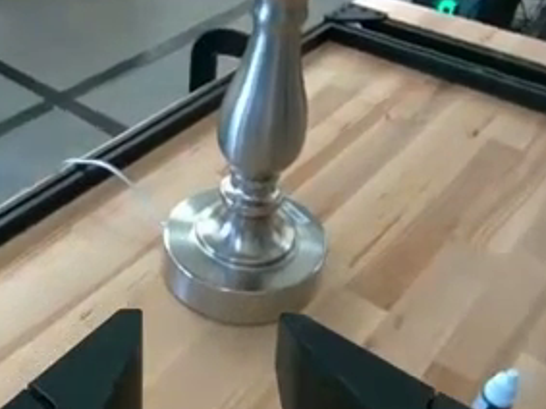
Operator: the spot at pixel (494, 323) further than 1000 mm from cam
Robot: no
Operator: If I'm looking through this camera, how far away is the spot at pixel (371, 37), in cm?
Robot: It's about 85.8 cm away.
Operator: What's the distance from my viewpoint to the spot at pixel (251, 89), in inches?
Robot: Its depth is about 16.0 in.
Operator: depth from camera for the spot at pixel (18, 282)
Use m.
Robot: Roughly 0.474 m.
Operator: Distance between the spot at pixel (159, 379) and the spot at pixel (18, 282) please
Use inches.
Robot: It comes to 5.8 in.
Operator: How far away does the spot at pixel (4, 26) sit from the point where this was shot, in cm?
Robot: 310.9 cm from the camera.
